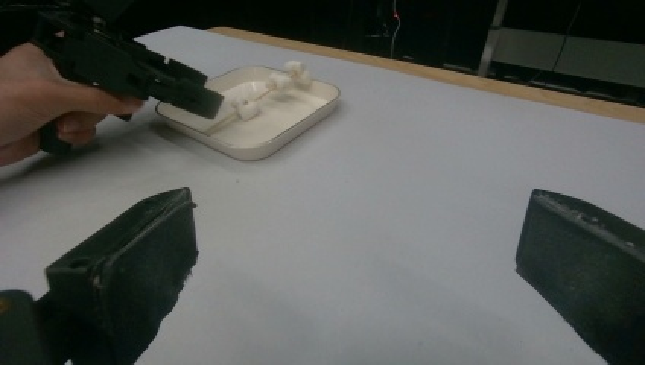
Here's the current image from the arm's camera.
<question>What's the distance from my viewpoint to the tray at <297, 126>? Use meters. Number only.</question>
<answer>0.30</answer>
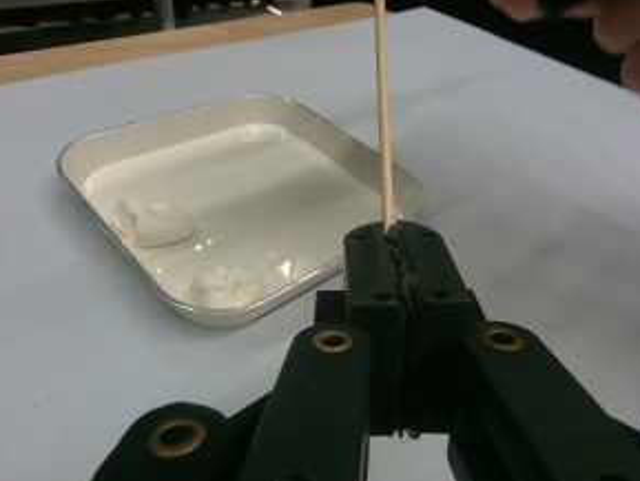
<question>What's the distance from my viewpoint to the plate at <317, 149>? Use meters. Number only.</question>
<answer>0.30</answer>
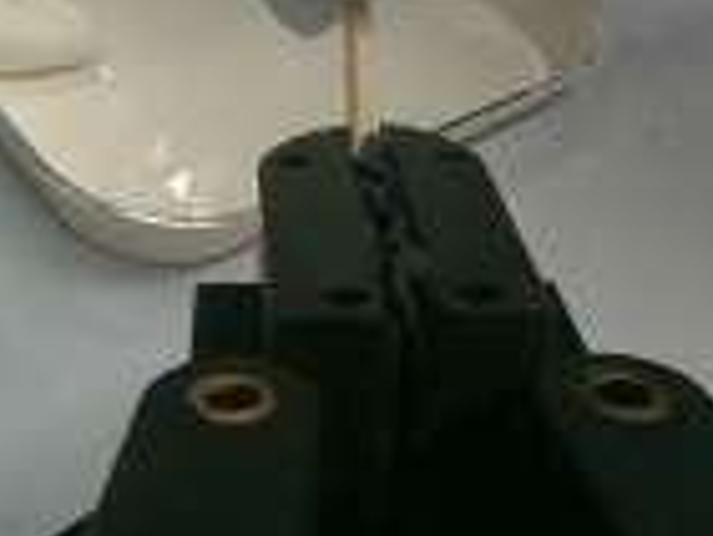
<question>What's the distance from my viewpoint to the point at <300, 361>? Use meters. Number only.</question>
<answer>0.08</answer>
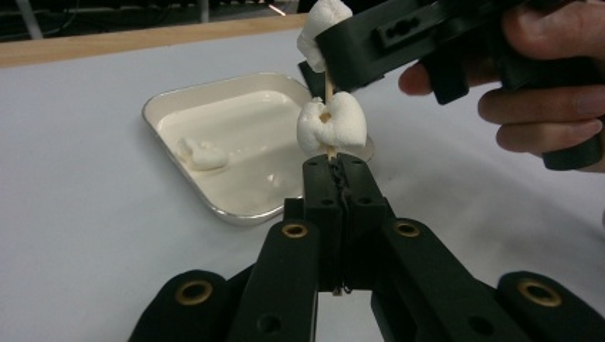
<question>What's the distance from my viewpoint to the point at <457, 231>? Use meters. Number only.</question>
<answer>0.23</answer>
